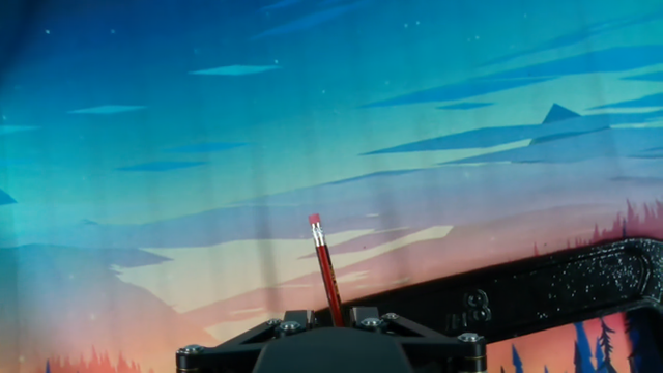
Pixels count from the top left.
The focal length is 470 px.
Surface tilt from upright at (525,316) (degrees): 86 deg
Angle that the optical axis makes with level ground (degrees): 84 deg
